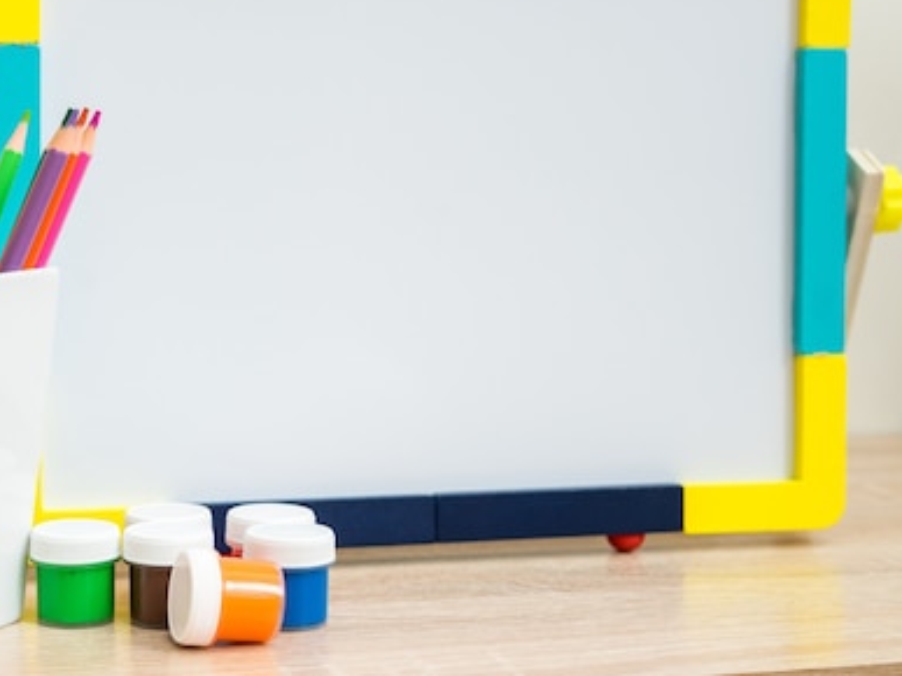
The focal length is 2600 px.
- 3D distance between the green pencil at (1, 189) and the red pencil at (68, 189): 23 mm
